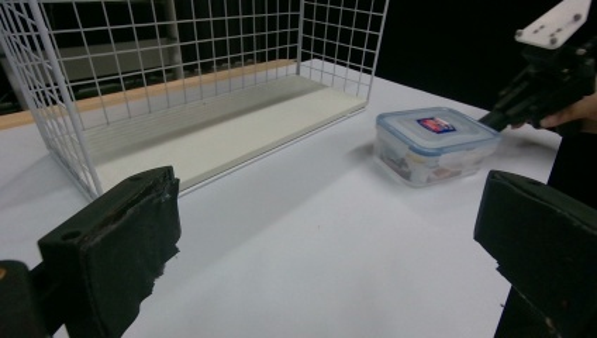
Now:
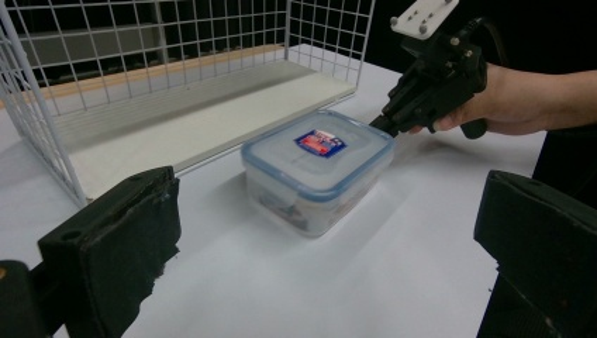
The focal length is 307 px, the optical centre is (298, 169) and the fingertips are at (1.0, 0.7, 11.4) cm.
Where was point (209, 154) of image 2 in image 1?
[225, 167]
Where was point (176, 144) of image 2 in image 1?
[194, 157]
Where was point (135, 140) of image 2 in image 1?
[155, 153]
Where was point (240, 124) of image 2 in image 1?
[256, 138]
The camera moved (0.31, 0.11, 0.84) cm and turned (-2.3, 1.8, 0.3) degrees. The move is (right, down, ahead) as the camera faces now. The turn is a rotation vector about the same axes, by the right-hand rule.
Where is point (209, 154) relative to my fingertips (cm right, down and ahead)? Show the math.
Match in image 1: (225, 167)
Lens distortion: small
Corrected for the turn = (225, 167) rotated by (2.3, -1.8, -0.3) degrees = (215, 155)
Shift in x = 215 − 209 = 6 px, too small to triangulate
Depth ≈ 30.7 cm
Right of the camera = (x − centre x) × depth ÷ focal length = (209 − 298) × 30.7 ÷ 307 = -8.9 cm
Down from the camera = (y − centre y) × depth ÷ focal length = (154 − 169) × 30.7 ÷ 307 = -1.5 cm
From the fingertips = (right, down, depth) − fingertips = (-8.9, -1.5, 30.7) − (1.0, 0.7, 11.4) = (-9.9, -2.2, 19.3) cm
Would the fingertips close on that exact spot? no
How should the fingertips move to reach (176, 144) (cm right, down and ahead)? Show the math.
Match in image 1: (194, 157)
Lens distortion: small
Corrected for the turn = (194, 157) rotated by (2.3, -1.8, -0.3) degrees = (183, 145)
Shift in x = 183 − 176 = 7 px, too small to triangulate
Depth ≈ 30.6 cm
Right of the camera = (x − centre x) × depth ÷ focal length = (176 − 298) × 30.6 ÷ 307 = -12.2 cm
Down from the camera = (y − centre y) × depth ÷ focal length = (144 − 169) × 30.6 ÷ 307 = -2.5 cm
From the fingertips = (right, down, depth) − fingertips = (-12.2, -2.5, 30.6) − (1.0, 0.7, 11.4) = (-13.2, -3.2, 19.2) cm
Would the fingertips close on that exact spot? no
